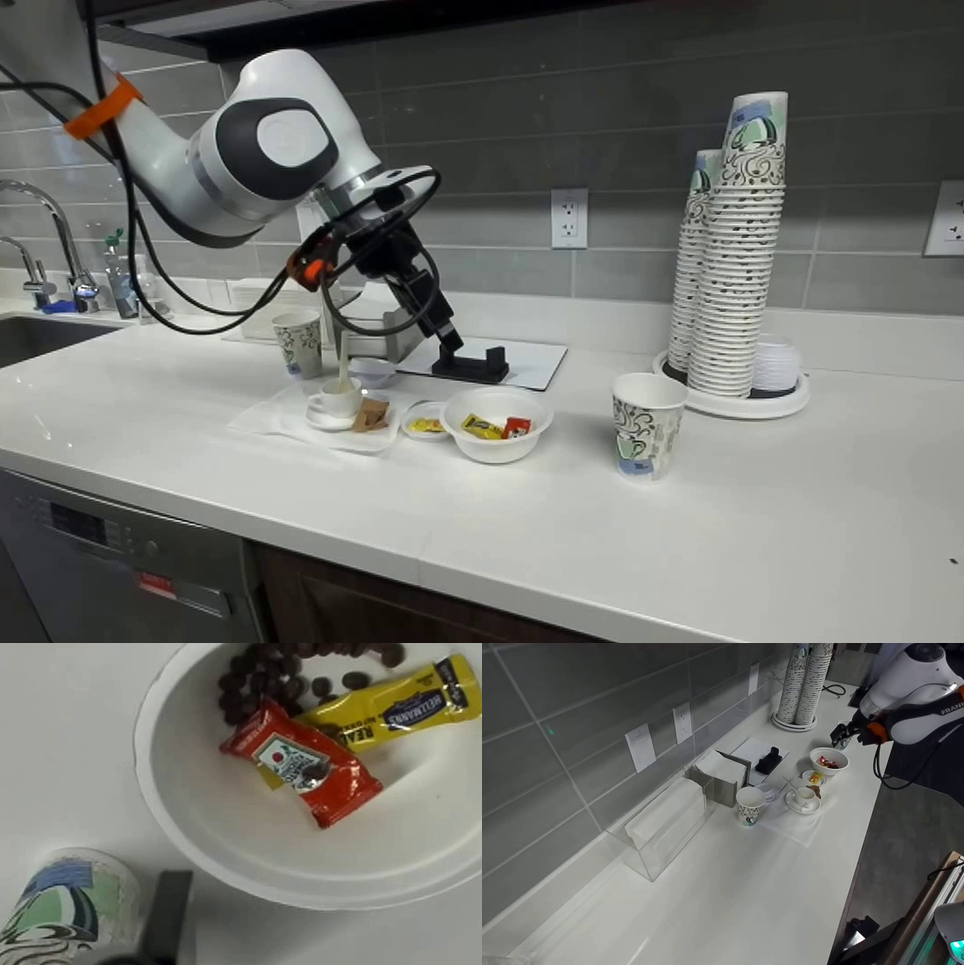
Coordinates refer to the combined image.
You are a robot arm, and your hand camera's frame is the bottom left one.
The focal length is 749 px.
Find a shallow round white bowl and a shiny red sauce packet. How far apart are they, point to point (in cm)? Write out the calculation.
Shallow round white bowl: at (449, 819), depth ≈ 32.1 cm
Shiny red sauce packet: at (310, 763), depth ≈ 32.1 cm
Offset across the image ≈ 6.4 cm
Depth offset = 32.1 − 32.1 = 0.0 cm
Distance = √(offset across the image² + depth offset²) = √(6.4² + 0.0²) = 6.4 cm
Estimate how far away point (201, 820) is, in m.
0.322
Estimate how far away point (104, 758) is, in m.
0.362
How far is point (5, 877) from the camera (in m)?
0.434
